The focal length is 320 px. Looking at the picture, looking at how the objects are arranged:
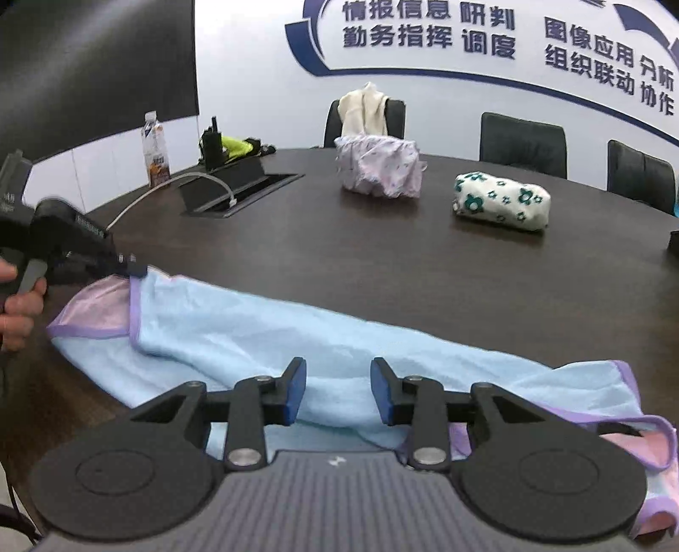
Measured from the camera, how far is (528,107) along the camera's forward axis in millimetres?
1896

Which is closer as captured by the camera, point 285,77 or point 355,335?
point 355,335

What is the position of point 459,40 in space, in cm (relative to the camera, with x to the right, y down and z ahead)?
(95.8, -196.3, 180.7)

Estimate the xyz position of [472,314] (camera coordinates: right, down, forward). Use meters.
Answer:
(0.117, 0.023, 0.259)

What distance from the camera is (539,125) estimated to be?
126.5 cm

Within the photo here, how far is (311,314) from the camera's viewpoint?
246 millimetres

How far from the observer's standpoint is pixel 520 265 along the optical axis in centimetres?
33.1

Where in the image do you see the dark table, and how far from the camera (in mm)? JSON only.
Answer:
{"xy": [425, 263], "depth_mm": 338}

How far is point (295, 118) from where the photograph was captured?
262.5cm

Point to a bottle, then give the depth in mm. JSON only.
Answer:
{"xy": [154, 147], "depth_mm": 676}

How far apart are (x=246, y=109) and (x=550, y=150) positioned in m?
2.682

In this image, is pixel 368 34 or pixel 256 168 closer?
pixel 256 168

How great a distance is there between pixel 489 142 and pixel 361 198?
50.13 inches

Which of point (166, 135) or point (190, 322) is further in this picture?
point (166, 135)

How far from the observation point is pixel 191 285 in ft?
0.945

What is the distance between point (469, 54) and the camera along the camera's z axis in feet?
6.069

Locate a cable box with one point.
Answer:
(237,191)

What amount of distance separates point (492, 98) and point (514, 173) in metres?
1.807

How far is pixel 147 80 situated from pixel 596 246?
2.684 metres

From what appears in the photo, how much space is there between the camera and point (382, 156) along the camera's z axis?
480 mm
